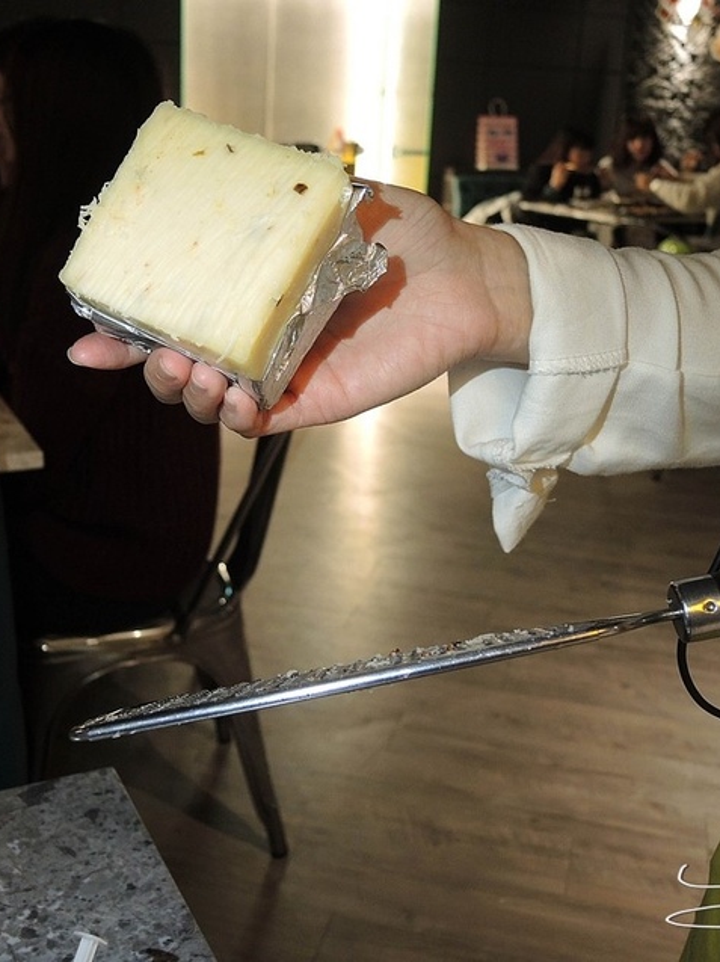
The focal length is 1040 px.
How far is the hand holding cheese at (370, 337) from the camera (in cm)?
40.5
